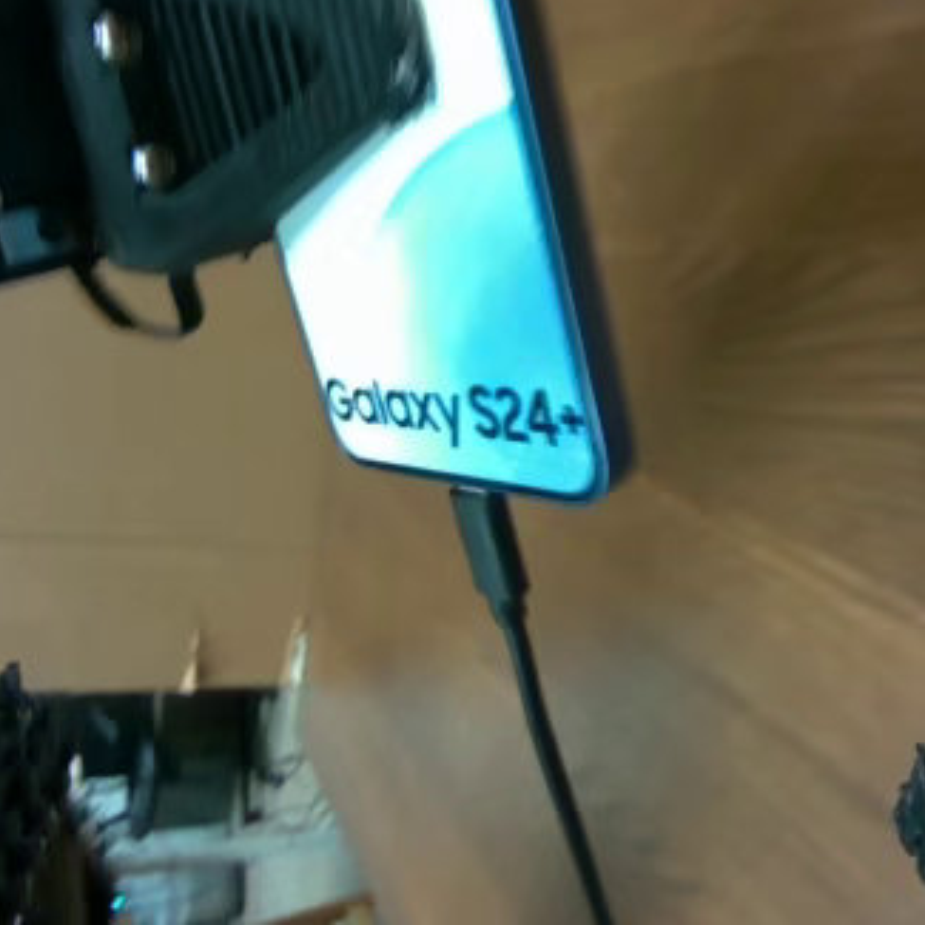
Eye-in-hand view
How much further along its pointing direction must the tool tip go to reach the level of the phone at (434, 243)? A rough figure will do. about 3 inches
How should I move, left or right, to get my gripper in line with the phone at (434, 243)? left
